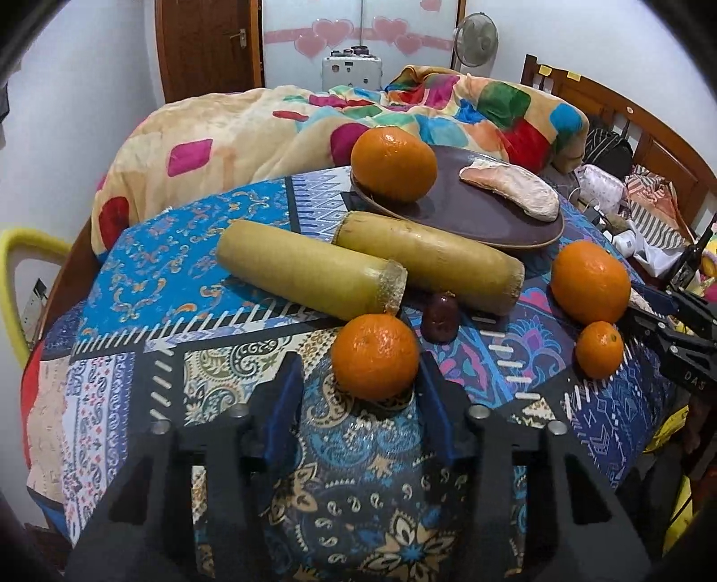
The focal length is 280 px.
Looking at the orange at x=375, y=356 and the spot at pixel x=173, y=110, the one further back is the spot at pixel x=173, y=110.
Measured in 3D, the distance from the spot at pixel x=173, y=110 to the spot at pixel x=579, y=342 is 803 millimetres.
The photo places the spot at pixel x=152, y=261 at a depth of 178 millimetres.
As the crow flies, the orange at x=375, y=356 to the spot at pixel x=325, y=83 is 1747 millimetres.
The camera is separated from the spot at pixel x=136, y=290 by 157 millimetres.
The spot at pixel x=421, y=189 has a depth from the camera of 188 millimetres.
